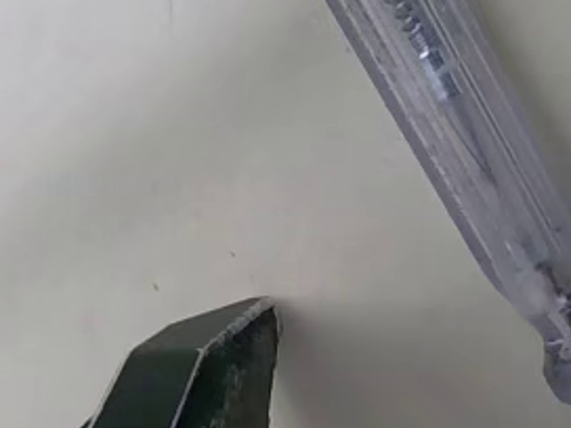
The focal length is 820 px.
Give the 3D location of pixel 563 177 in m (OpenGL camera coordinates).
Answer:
(0.033, 0.005, -0.095)

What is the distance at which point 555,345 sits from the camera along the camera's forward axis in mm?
94

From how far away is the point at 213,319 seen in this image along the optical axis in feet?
0.325

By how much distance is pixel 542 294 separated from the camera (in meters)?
0.092

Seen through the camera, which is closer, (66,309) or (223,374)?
(223,374)

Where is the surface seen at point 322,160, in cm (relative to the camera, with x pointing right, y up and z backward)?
(0.5, 0.6, -10.1)

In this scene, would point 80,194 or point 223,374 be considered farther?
point 80,194

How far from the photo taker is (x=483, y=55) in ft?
0.309

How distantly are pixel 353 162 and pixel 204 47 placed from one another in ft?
0.074

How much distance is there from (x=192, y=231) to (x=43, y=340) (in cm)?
2.5

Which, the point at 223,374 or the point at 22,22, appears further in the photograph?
the point at 22,22

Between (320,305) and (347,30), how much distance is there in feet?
0.110

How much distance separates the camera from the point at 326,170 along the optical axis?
0.333ft

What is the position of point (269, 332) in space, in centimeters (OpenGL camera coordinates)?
(-0.2, -1.5, -10.3)

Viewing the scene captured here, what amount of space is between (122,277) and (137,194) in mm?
11

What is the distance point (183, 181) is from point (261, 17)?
22 mm

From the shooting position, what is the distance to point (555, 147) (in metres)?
0.096

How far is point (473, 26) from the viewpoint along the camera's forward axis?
94mm

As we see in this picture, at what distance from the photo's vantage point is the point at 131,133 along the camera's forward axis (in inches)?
4.18

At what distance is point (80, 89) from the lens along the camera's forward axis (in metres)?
0.107
